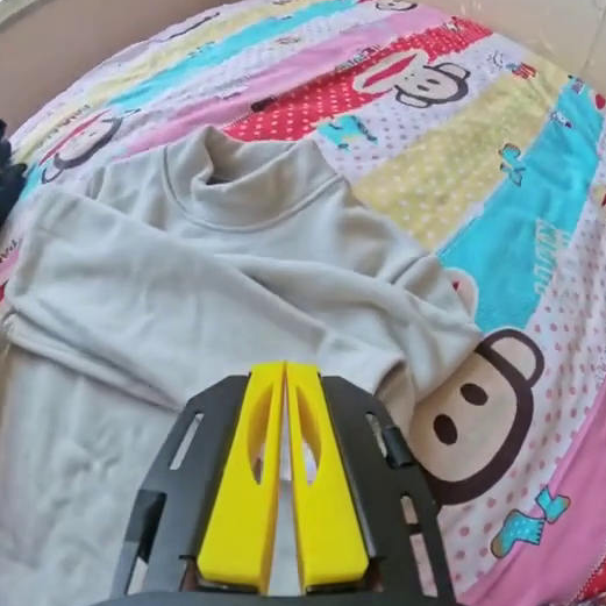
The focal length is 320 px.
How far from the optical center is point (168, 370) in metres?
0.234

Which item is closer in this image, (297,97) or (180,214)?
(180,214)

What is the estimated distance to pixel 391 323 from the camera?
0.247m

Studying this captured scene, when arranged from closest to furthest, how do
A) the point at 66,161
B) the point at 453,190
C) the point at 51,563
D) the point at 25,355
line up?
the point at 51,563, the point at 25,355, the point at 453,190, the point at 66,161

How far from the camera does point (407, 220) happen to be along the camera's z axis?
0.329 metres

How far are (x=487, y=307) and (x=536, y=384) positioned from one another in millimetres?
83

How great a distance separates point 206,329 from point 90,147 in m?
0.455

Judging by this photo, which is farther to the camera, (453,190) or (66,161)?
(66,161)

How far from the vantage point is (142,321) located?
256 millimetres

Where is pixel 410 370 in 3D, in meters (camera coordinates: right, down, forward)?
(0.074, 0.044, 0.215)

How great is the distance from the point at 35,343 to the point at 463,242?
44.6 cm

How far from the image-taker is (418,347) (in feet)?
0.785

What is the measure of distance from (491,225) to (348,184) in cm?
16.4

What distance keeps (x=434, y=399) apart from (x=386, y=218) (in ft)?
0.563

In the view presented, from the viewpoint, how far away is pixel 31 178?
0.454 m

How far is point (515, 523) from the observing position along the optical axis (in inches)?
7.82

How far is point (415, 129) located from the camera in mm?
411

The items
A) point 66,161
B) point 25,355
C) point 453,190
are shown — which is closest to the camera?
point 25,355

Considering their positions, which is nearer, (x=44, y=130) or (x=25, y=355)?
(x=25, y=355)

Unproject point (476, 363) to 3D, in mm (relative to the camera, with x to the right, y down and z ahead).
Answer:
(150, 45, 257)

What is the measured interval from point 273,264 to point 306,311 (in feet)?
0.148

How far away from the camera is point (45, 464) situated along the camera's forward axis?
21.8 centimetres

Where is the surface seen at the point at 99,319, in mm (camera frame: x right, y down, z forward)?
(-181, 7, 257)
